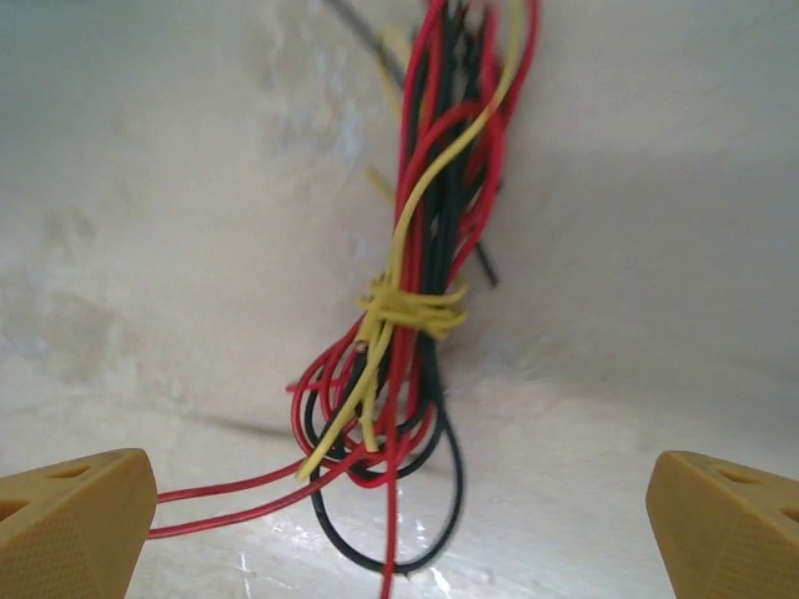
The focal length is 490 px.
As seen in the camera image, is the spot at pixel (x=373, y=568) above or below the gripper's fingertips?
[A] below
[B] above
A
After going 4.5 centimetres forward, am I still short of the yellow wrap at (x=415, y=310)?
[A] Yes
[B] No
A
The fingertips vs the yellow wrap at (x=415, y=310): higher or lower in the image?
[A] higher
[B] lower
B
